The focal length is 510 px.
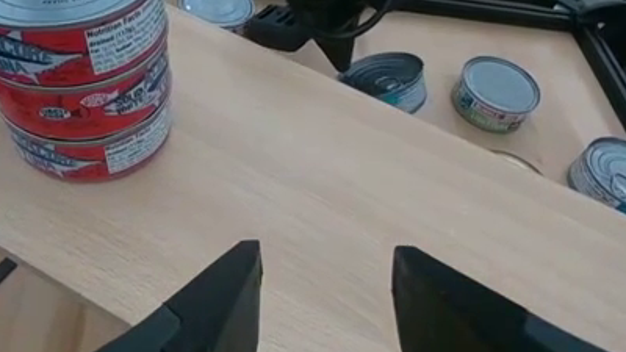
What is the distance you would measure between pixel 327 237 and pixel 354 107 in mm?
95

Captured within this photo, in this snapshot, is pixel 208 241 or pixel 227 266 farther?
pixel 208 241

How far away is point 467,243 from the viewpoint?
0.269 m

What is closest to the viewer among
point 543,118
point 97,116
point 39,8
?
point 39,8

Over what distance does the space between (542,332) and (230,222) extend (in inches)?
7.60

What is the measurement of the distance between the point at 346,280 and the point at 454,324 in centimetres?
16.8

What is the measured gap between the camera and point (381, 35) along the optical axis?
24.04 inches

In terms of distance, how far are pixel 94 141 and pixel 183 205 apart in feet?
0.173

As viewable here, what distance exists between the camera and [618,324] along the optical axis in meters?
0.257

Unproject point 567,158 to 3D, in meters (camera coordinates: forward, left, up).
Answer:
(0.544, -0.266, 0.018)

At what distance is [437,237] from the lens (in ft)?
0.876

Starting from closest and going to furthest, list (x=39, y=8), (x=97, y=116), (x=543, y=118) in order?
(x=39, y=8)
(x=97, y=116)
(x=543, y=118)

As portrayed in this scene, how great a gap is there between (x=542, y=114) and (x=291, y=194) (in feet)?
1.372

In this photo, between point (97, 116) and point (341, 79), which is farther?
point (341, 79)

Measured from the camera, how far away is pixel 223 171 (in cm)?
26.6

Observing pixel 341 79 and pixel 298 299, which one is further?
pixel 341 79

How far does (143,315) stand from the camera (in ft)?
0.700

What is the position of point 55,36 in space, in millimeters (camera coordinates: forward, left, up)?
(178, 94, 51)

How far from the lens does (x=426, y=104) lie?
55.3cm

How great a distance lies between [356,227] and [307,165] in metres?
0.045

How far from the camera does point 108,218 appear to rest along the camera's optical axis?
0.238 metres

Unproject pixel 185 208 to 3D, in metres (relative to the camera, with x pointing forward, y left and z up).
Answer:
(0.248, 0.064, -0.016)

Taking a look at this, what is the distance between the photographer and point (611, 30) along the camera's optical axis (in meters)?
0.674
